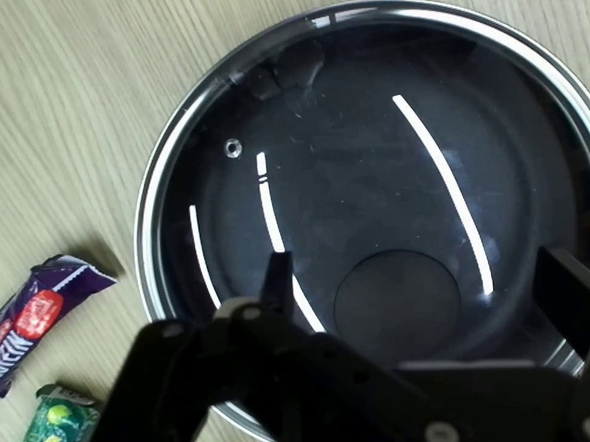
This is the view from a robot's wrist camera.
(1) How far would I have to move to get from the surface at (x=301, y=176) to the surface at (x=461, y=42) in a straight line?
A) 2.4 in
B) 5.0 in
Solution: B
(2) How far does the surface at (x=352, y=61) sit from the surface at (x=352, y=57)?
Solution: 0.1 in
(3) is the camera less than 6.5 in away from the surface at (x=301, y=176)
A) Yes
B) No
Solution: B
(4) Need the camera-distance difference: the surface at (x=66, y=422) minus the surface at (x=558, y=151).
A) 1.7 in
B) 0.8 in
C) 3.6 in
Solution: C
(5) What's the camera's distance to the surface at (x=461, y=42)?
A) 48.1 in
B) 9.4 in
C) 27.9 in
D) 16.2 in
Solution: B
